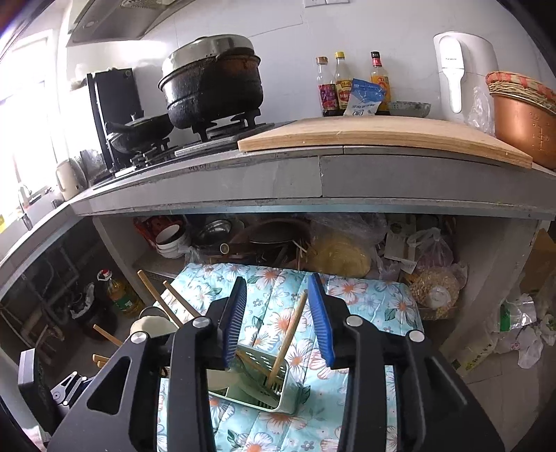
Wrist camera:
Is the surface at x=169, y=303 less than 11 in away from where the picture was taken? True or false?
False

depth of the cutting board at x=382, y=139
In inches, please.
8.4 in

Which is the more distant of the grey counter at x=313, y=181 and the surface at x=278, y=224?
The surface at x=278, y=224

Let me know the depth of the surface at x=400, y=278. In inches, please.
20.6 in

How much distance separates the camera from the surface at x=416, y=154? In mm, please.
207 mm

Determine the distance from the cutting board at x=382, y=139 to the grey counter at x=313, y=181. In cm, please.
10.7 cm

